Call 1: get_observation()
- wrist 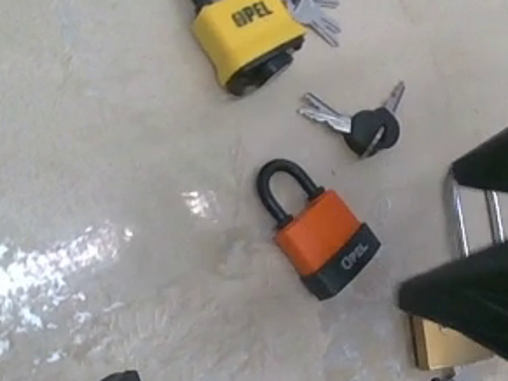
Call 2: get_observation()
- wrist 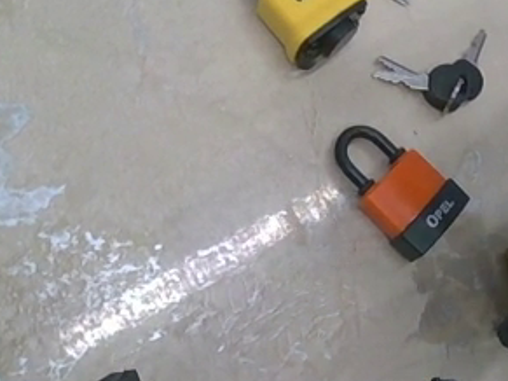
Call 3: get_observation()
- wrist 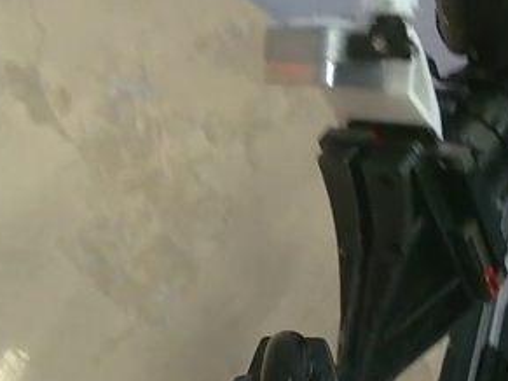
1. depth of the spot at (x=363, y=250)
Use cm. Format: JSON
{"result_cm": 31.6}
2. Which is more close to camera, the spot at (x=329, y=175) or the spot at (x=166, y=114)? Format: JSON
{"result": "spot at (x=329, y=175)"}
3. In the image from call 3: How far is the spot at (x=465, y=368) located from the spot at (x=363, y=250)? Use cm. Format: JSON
{"result_cm": 29.6}
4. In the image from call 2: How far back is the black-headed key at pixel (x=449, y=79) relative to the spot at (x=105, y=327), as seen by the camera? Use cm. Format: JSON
{"result_cm": 7.4}
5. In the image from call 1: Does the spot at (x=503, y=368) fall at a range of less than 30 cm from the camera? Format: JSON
{"result": false}
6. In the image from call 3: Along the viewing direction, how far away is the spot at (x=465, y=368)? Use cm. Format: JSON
{"result_cm": 55.3}
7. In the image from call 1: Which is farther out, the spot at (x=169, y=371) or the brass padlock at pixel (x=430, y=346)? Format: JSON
{"result": "brass padlock at pixel (x=430, y=346)"}
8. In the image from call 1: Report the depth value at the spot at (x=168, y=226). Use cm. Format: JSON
{"result_cm": 32.6}
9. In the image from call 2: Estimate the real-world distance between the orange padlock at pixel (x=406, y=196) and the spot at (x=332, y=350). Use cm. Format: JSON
{"result_cm": 8.5}
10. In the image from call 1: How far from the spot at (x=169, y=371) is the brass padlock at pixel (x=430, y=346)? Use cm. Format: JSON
{"result_cm": 15.1}
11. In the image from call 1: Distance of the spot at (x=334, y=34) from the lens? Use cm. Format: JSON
{"result_cm": 40.8}
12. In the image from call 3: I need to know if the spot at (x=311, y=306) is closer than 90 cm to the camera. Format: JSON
{"result": true}
